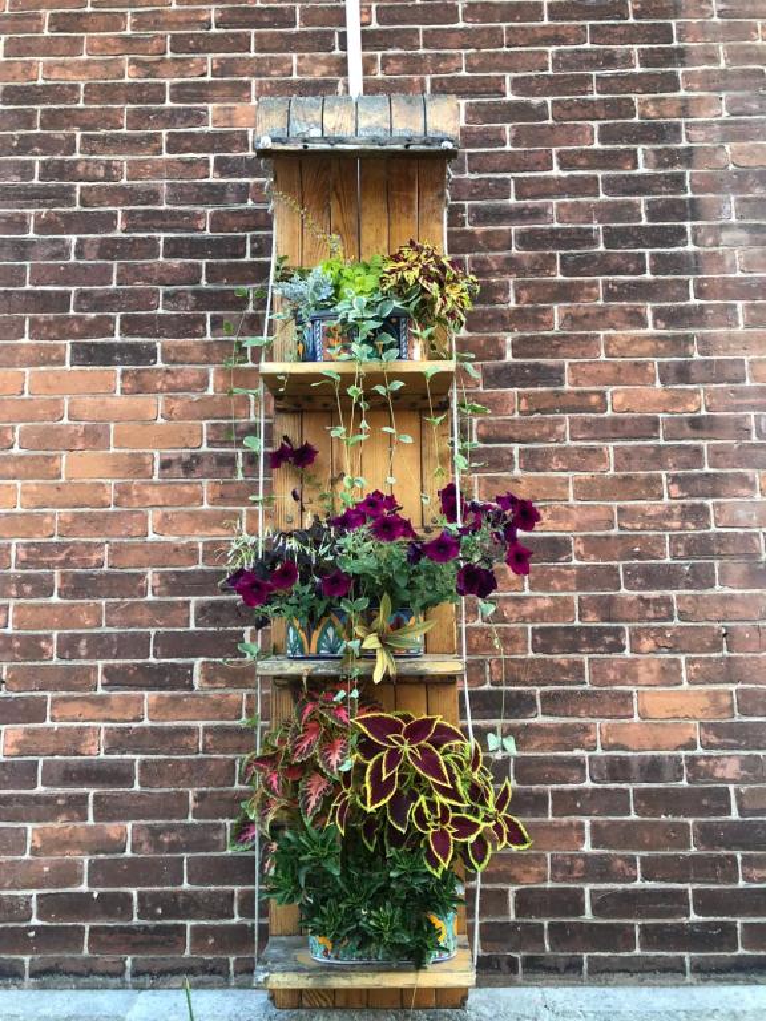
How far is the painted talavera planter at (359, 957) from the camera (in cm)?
179.5
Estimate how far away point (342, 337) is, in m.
1.968
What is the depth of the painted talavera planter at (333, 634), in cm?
188.4
